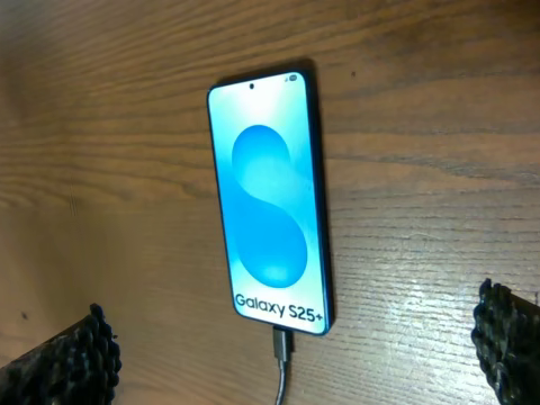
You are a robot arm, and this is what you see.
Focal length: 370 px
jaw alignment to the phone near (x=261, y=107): Left: 0.013 m; up: 0.032 m.
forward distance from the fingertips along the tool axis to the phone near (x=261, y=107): 0.143 m.
